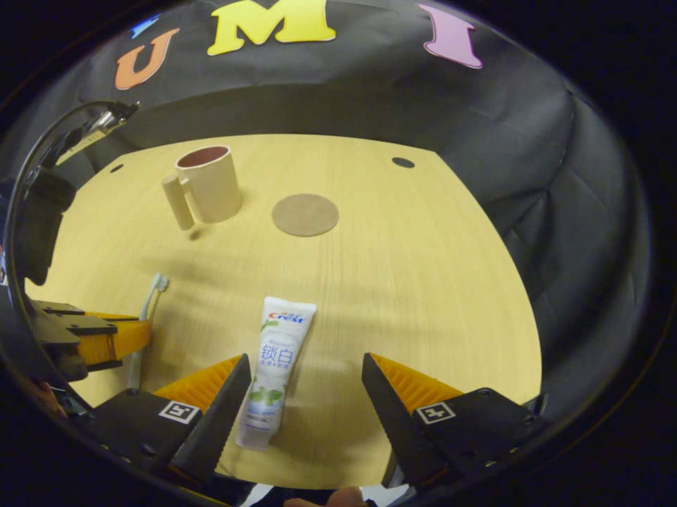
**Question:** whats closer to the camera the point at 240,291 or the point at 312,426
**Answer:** the point at 312,426

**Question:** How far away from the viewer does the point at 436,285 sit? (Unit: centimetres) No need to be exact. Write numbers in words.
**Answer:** twenty-six centimetres

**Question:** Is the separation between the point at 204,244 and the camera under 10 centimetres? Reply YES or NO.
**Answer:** NO

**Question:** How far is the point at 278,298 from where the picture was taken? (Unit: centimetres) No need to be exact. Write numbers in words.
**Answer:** twenty-two centimetres

